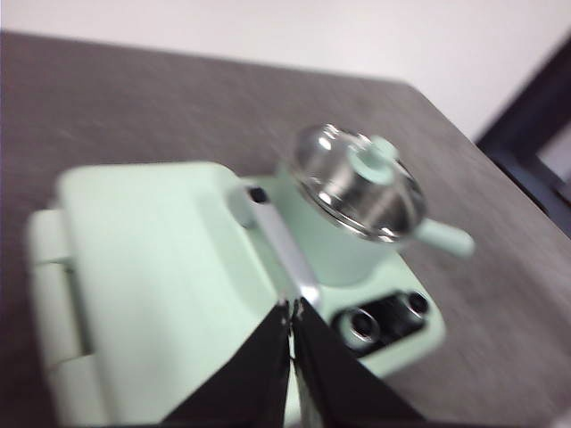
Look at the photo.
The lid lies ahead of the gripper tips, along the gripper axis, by 28 cm.
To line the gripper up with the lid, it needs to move 6 cm to the right.
